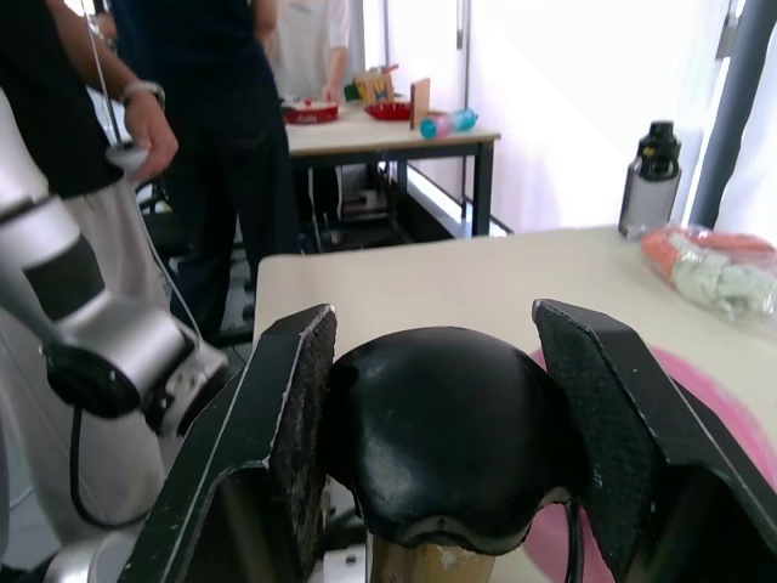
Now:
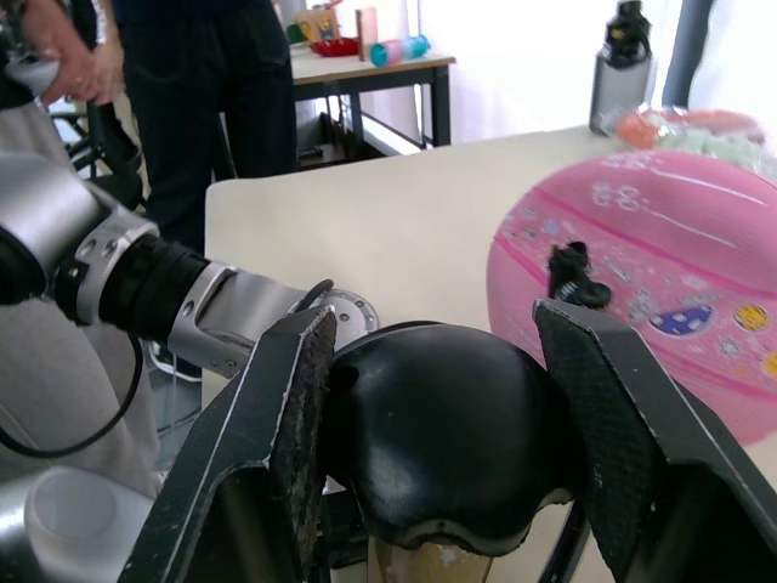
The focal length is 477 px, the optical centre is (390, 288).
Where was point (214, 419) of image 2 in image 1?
on the gripper
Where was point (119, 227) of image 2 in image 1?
[200, 363]
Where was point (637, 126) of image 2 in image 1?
[660, 245]
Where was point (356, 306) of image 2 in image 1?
hidden
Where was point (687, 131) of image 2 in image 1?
[707, 257]
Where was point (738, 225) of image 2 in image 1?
hidden
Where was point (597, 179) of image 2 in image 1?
hidden
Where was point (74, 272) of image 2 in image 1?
[164, 403]
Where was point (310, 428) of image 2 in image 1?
on the gripper
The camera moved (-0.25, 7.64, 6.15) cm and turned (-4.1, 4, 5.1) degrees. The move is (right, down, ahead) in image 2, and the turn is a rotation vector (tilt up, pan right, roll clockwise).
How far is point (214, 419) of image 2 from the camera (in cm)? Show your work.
In image 1: it moves with the camera, so can't triangulate
Depth by eye ≈ 6.3 cm
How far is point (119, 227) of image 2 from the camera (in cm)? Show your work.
In image 1: (200, 363)
Lens distortion: small
Without the rotation = (200, 363) rotated by (4.1, -4, -5.1) degrees = (169, 348)
Disparity in y = 348 − 227 = 121 px
Pixels from centre = 348 − 288 = 60 px
Depth = (focal length × move down − pixels from centre × move ahead) / disparity = (477 × 7.64 − 60 × 6.15) / 121 = (3644.28 − 369) / 121 = 3275.28 / 121 = 27.1 cm
